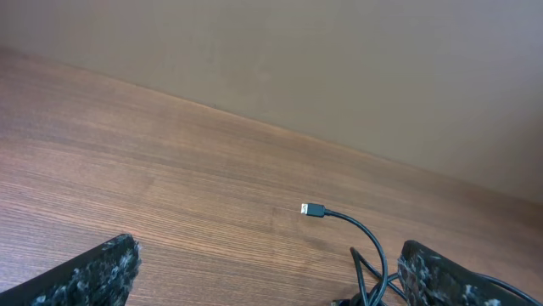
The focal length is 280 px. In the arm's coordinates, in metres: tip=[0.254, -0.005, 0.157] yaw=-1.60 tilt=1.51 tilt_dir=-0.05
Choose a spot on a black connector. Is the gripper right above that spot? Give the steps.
Black connector: at (311, 209)
Where the gripper would land: below the image
Gap right in the image ≈ 0.102 m
Gap up in the image ≈ 0.210 m
Image right, in the arm's axes = (cos(yaw), sin(yaw)) = (cos(-1.60), sin(-1.60)) = (-0.029, -1.000)
Image up, in the arm's axes = (-sin(yaw), cos(yaw)) = (1.000, -0.029)
Move = gap right * image right + gap up * image up = 0.102 * (-0.029, -1.000) + 0.210 * (1.000, -0.029) = (0.207, -0.108) m
Goal = tip + move = (0.254, -0.005) + (0.207, -0.108) = (0.461, -0.113) m
Distance to move = sqrt(0.207^2 + (-0.108)^2) = 0.233 m
Lined up (within 0.02 m)? 0.233 >= 0.02, so no
